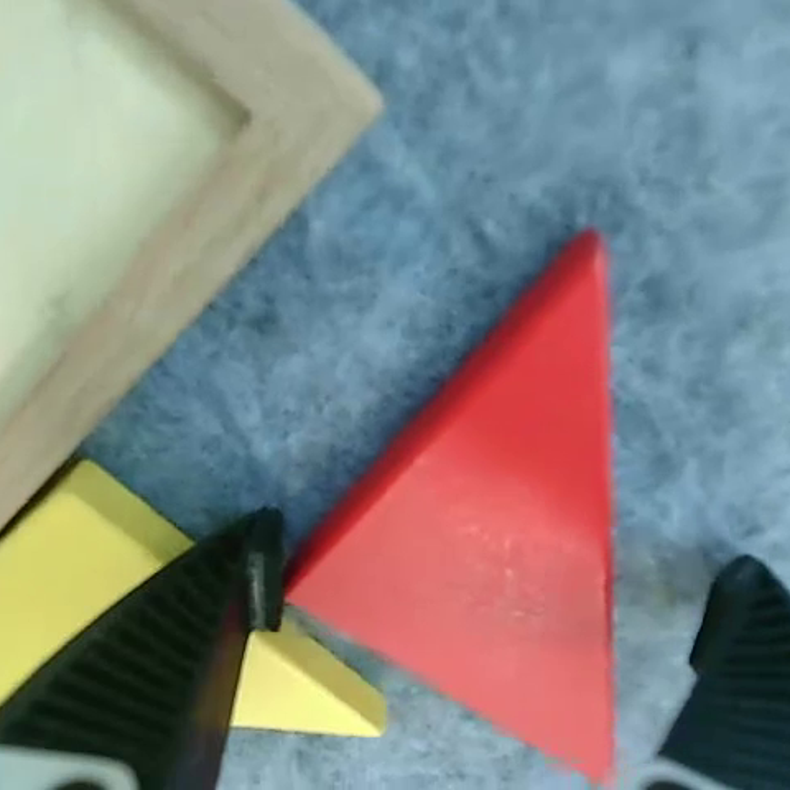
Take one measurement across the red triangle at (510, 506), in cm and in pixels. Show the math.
Real size: about 3.8 cm
Opposite edges: (336, 506), (613, 506)
Apparent size = 613 - 336 = 277 px
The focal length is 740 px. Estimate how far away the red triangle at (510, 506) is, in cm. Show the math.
Depth = focal length * real size / apparent size = 740 * 3.8 / 277 = 10.2 cm
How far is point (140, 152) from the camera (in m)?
0.086
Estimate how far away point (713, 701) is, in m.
0.083
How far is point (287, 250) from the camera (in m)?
0.094
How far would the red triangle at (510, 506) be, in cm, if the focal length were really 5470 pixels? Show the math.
Depth = focal length * real size / apparent size = 5470 * 3.8 / 277 = 75.0 cm
